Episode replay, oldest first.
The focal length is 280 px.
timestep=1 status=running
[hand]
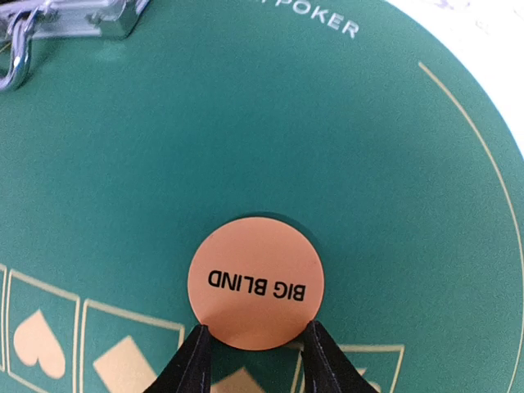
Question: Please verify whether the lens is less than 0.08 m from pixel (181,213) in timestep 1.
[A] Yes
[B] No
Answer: B

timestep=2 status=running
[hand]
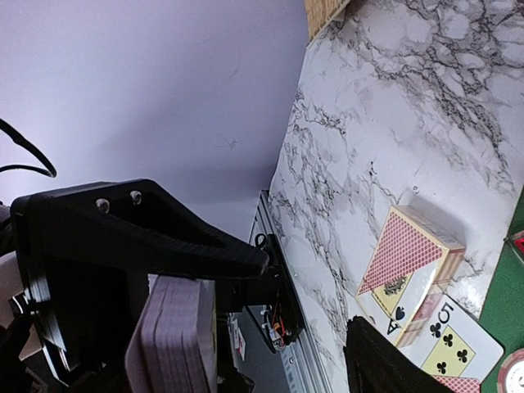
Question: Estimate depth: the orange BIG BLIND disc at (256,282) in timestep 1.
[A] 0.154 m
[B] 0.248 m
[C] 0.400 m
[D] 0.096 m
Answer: D

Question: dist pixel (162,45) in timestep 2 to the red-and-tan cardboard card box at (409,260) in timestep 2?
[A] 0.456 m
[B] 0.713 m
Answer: A

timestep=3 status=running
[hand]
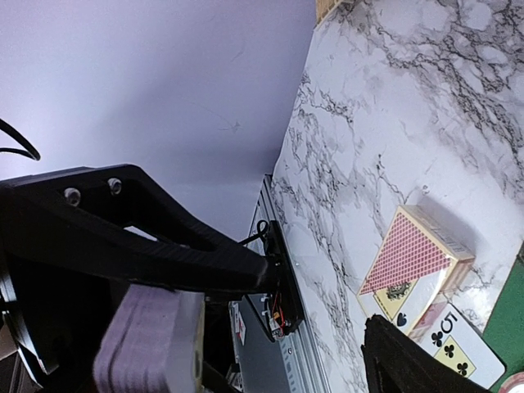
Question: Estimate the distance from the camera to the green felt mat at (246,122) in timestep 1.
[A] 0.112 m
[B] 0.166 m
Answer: A

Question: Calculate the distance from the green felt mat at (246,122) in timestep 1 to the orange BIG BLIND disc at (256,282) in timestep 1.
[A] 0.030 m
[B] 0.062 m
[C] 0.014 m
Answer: B

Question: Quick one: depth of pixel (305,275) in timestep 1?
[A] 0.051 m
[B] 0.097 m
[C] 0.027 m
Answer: B

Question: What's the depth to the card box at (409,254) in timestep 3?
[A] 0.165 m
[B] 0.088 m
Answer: A

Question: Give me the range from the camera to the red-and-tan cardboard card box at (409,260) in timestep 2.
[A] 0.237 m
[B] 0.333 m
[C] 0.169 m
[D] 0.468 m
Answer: C

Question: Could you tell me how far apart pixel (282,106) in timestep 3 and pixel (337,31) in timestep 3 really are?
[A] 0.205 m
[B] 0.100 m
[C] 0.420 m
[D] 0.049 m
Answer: A

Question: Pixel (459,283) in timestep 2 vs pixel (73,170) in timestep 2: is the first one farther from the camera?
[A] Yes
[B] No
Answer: B

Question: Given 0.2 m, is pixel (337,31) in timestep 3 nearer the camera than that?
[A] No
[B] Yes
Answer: A

